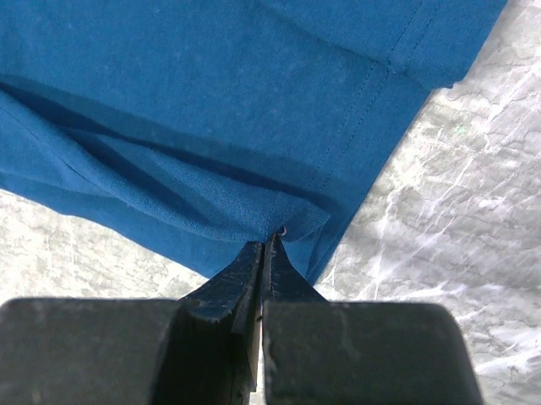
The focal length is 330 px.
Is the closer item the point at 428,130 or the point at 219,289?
the point at 219,289

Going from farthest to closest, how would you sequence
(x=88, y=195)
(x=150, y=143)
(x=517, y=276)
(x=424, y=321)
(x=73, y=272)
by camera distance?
(x=73, y=272)
(x=88, y=195)
(x=150, y=143)
(x=517, y=276)
(x=424, y=321)

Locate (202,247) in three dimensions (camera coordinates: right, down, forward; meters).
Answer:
(-0.044, 0.027, 0.194)

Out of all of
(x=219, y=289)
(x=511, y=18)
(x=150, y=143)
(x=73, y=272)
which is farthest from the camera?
(x=73, y=272)

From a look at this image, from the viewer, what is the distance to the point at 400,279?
0.173 metres

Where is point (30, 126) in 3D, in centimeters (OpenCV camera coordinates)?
(-14.0, -4.2, 18.6)

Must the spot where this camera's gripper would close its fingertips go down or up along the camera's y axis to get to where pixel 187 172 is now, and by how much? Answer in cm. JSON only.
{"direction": "up", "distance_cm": 3.2}

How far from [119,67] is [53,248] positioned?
0.525 ft

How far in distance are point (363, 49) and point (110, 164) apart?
137 millimetres

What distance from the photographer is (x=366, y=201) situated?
0.162 m

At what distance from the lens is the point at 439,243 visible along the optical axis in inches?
6.25

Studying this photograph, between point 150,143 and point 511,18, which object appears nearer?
point 511,18

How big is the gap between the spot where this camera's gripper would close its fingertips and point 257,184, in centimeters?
3.6

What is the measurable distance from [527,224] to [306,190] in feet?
0.323

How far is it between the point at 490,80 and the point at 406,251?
0.275 feet

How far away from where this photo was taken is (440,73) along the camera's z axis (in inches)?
4.75

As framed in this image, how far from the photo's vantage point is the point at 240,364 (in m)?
0.064

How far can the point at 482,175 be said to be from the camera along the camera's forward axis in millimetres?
142

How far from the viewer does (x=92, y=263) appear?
0.243 meters

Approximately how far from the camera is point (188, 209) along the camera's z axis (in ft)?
0.535

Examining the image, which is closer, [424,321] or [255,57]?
[424,321]

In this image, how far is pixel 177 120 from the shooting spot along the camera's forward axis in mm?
172

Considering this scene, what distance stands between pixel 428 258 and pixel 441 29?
0.102 meters

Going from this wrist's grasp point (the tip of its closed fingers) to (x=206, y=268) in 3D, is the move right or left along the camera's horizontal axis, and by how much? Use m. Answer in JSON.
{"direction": "left", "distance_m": 0.038}

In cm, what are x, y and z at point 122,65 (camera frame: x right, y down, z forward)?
(-7.9, -6.9, 16.8)

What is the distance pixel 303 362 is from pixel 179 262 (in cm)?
19.1

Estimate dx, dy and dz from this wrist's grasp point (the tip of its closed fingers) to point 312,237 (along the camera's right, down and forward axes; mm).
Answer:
(23, 0, 17)
